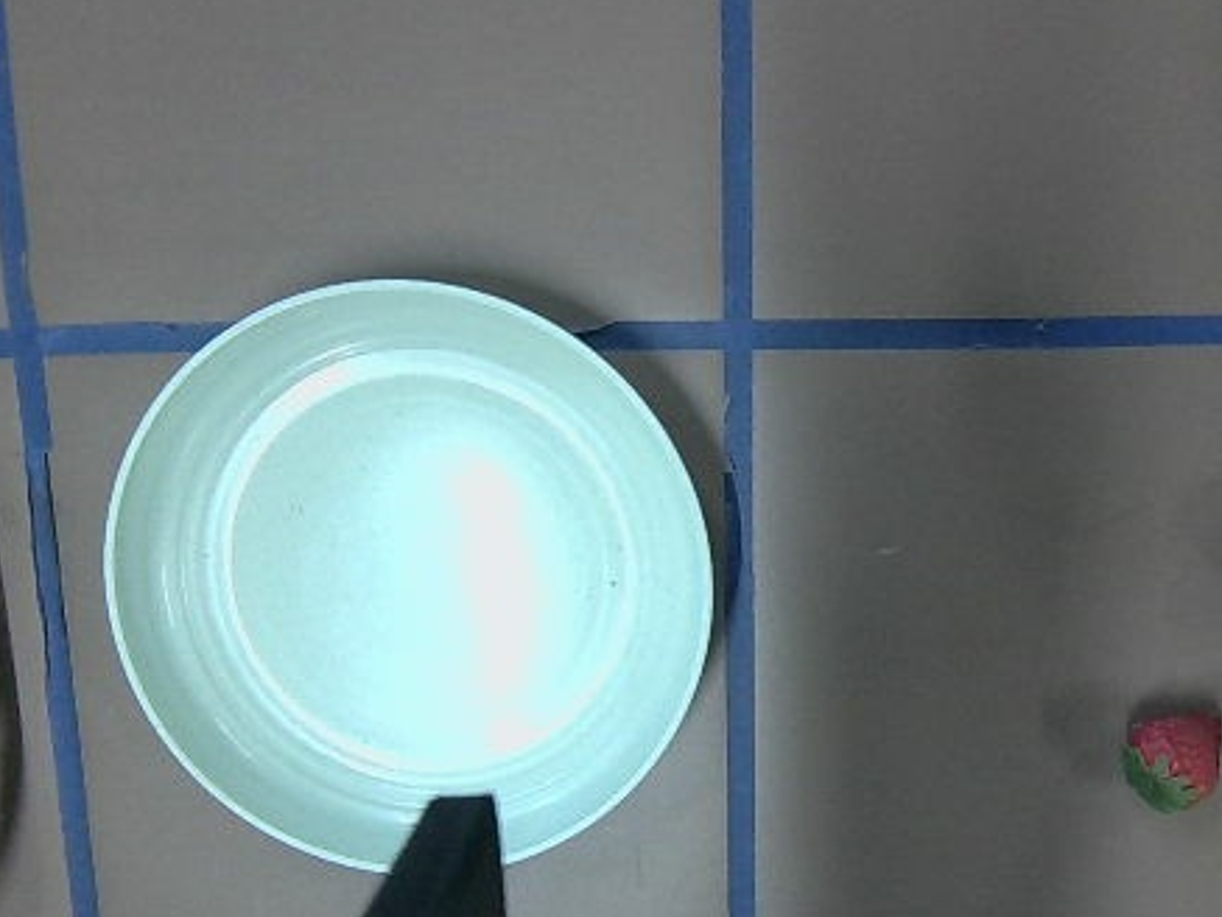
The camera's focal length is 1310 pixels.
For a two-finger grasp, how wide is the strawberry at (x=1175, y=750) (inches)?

1.2 inches

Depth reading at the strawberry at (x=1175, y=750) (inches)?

16.7 inches

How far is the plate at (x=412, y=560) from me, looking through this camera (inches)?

17.3 inches

